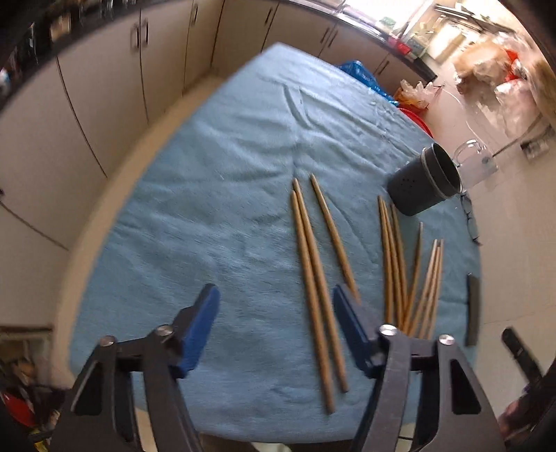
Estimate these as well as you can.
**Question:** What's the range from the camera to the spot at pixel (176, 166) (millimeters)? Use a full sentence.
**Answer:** The estimated depth of the spot at pixel (176, 166) from the camera is 197 millimeters.

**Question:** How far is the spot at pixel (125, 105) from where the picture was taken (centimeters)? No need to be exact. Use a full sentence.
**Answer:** The estimated depth of the spot at pixel (125, 105) from the camera is 64 centimeters.

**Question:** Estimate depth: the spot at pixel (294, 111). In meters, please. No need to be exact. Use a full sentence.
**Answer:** The distance between the lens and the spot at pixel (294, 111) is 0.29 meters.

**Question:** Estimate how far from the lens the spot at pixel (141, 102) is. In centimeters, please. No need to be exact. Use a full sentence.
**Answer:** The estimated depth of the spot at pixel (141, 102) from the camera is 75 centimeters.

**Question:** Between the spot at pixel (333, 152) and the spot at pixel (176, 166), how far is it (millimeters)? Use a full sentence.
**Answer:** The distance separating the spot at pixel (176, 166) and the spot at pixel (333, 152) is roughly 205 millimeters.

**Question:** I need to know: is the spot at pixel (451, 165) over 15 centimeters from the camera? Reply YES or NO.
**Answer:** YES

